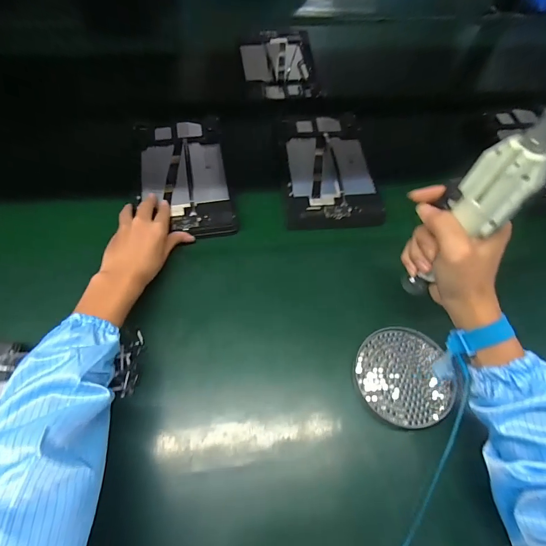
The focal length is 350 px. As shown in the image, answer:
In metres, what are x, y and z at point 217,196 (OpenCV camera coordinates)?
(-0.086, -0.120, 0.538)

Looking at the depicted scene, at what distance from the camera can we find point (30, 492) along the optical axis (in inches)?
8.86

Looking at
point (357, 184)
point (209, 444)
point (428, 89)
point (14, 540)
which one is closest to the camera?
point (14, 540)

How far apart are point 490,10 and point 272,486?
1.171 meters

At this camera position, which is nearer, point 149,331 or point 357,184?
point 149,331

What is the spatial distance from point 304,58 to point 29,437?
2.654 ft

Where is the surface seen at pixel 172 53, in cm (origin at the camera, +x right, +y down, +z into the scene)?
(-26.4, -57.7, 90.5)

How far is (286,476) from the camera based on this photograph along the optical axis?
371 mm

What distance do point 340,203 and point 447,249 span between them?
26.0 cm

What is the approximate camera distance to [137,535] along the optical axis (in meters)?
0.347

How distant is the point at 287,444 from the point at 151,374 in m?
0.180

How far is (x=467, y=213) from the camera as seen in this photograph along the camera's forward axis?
283mm

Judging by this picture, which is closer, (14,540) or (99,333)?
(14,540)

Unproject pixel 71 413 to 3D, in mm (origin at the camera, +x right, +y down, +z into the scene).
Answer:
(-160, 111, 273)

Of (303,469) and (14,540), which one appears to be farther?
(303,469)

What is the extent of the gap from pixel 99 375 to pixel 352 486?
28.6 cm

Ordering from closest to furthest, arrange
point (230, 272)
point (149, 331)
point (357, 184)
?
1. point (149, 331)
2. point (230, 272)
3. point (357, 184)

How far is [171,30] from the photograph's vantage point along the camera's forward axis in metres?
0.880

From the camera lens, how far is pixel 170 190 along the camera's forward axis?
54.2cm

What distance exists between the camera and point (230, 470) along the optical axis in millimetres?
371

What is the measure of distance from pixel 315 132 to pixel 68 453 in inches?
22.62

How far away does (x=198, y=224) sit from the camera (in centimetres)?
51.2

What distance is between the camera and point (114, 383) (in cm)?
39.9
